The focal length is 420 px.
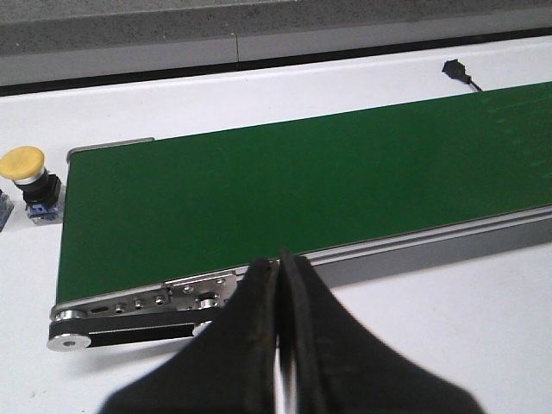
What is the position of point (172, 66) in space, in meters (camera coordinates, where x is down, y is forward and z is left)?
(-0.161, 0.564, 0.139)

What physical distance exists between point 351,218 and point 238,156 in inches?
4.68

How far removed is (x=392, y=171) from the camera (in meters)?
0.380

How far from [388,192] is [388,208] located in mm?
17

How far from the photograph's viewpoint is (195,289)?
12.51 inches

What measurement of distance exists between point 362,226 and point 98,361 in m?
0.238

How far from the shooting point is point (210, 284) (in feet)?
1.045

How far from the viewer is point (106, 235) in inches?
13.27

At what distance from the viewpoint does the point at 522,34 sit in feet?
2.111

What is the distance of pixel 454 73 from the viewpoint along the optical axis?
1.864 ft

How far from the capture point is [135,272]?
0.315m

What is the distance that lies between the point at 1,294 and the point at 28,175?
10.8cm

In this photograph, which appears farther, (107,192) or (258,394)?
(107,192)

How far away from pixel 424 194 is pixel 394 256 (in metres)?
0.059

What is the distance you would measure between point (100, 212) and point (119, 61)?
0.270 meters

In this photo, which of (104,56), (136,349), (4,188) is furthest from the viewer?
(104,56)

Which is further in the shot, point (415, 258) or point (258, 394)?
point (415, 258)

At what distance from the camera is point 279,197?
1.184 feet

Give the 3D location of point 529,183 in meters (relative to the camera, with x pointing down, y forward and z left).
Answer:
(-0.004, 0.371, -0.220)

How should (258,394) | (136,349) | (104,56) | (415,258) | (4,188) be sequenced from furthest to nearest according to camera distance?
(104,56) → (4,188) → (415,258) → (136,349) → (258,394)

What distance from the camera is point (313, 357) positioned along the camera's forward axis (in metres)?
0.071

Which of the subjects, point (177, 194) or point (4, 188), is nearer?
point (177, 194)

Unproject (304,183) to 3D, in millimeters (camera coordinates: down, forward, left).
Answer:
(-4, 370, -24)
